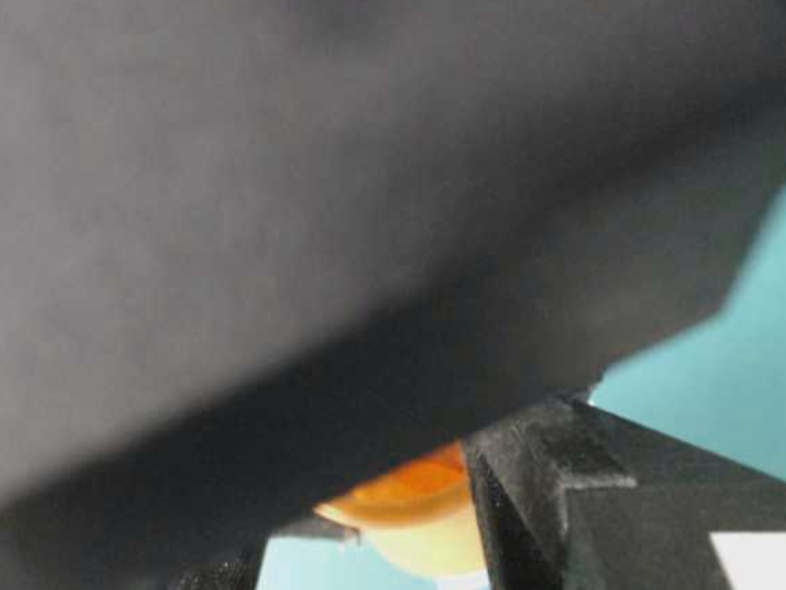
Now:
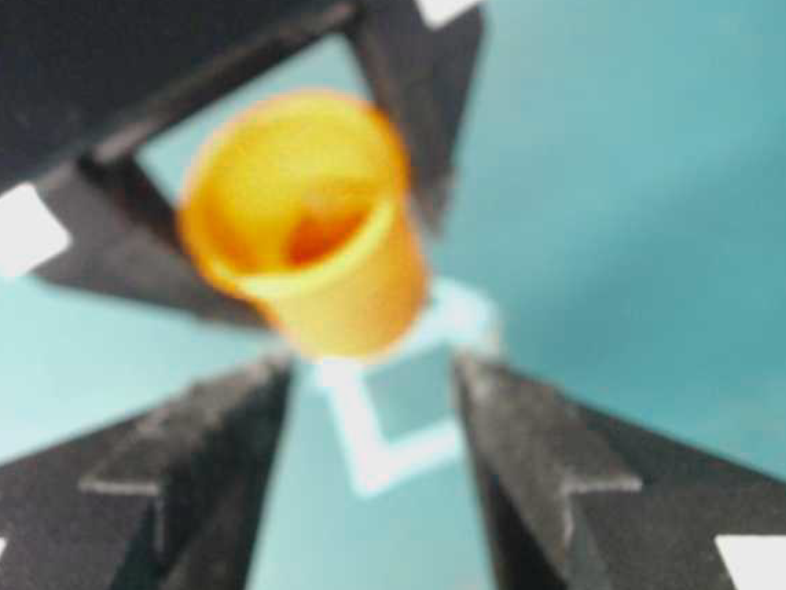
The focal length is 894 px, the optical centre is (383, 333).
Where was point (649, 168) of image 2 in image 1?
[781, 256]
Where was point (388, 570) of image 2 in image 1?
out of view
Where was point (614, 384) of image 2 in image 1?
hidden
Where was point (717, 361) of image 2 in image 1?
out of view
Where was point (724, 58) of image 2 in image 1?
out of view
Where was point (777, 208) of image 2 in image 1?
out of view
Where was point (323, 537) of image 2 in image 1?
out of view
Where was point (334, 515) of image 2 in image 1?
out of view
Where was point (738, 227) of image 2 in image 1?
out of view
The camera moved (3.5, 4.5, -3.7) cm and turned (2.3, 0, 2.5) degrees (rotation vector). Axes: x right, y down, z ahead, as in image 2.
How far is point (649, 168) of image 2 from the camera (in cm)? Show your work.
Match in image 1: (781, 256)
Lens distortion: small
Corrected for the turn = (781, 256) rotated by (-2.3, 0, -2.5) degrees = (777, 275)
Disparity in x = 777 - 649 = 128 px
Pixels from centre = 777 - 383 = 394 px
Depth = (focal length × move right - pixels from centre × move ahead) / disparity = (894 × 3.5 - 394 × (-3.7)) / 128 = (3129 - (-1457.8)) / 128 = 4586.8 / 128 = 35.8 cm
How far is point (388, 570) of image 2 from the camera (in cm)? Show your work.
Match in image 1: out of view, so can't triangulate
Depth by eye ≈ 32.7 cm
